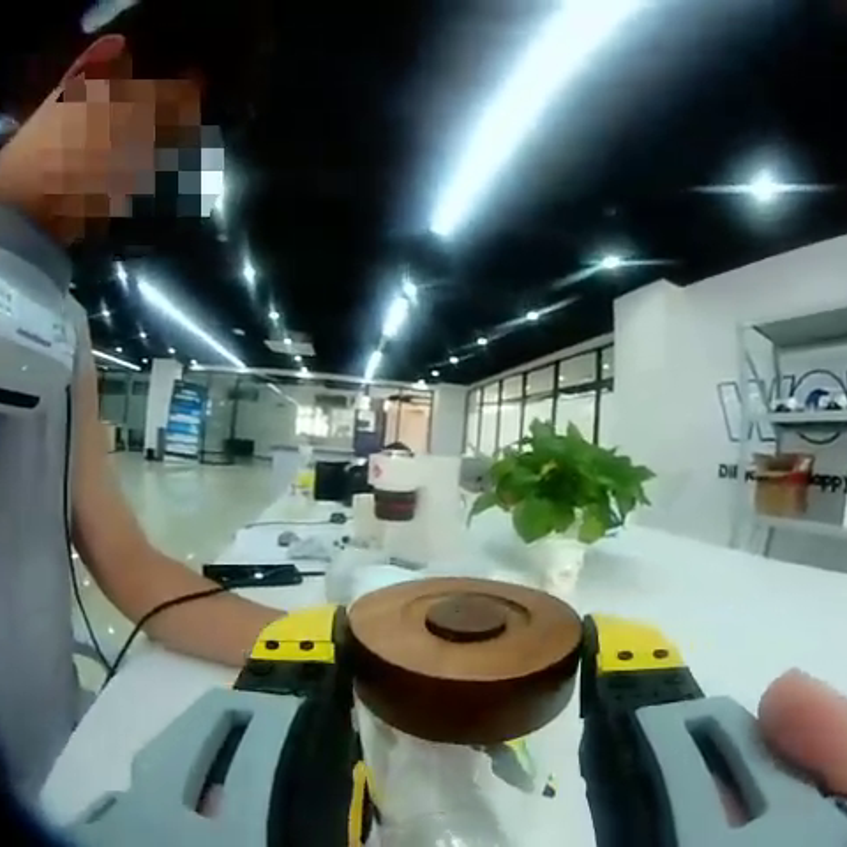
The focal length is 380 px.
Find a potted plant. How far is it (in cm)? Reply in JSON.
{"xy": [567, 489], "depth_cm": 69.2}
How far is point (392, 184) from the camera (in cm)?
221.5
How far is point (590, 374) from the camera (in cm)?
484.0
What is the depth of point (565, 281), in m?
3.531
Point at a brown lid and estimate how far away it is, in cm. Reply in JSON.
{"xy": [461, 660], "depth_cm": 8.1}
